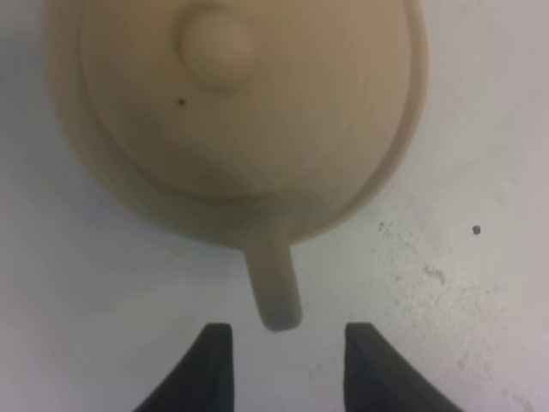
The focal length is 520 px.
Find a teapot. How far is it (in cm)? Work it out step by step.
Position in the image: (232, 103)
Edge pixels: (83, 165), (397, 165)
Size in pixels = 397 − 83 = 314 px
Real size ≈ 10.7 cm
Depth = focal length × real size / size in pixels = 520 × 10.7 / 314 = 17.7 cm
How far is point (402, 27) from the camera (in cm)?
16.6
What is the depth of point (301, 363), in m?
0.197
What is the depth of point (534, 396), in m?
0.198
